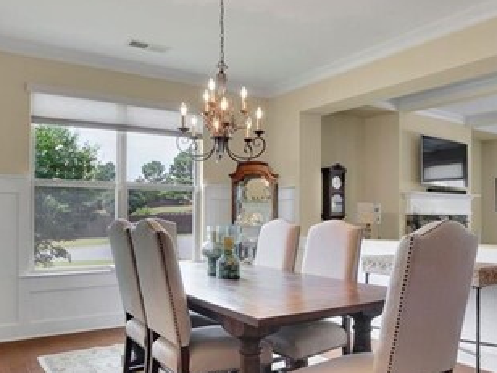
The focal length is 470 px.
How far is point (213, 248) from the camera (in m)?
3.129
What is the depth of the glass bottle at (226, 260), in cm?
289.8
